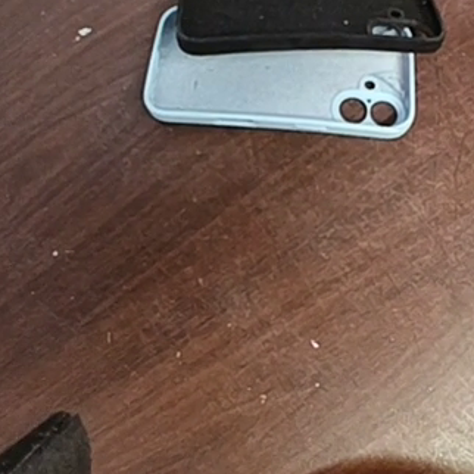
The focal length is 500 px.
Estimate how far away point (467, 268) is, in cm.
25.6
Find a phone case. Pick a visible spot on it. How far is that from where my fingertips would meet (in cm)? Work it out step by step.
Where the fingertips would meet: pixel (289, 450), depth ≈ 9.3 cm
Phone case: pixel (340, 92), depth ≈ 27.6 cm
Ahead = object depth − fingertip depth = 27.6 − 9.3 = 18.3 cm
Right of the fingertips ≈ 3.1 cm
Down from the fingertips ≈ -11.1 cm
Distance = √(ahead² + right² + down²) = √(18.3² + 3.1² + (-11.1)²) = 21.6 cm
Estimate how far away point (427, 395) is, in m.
0.241
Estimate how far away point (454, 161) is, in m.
0.270
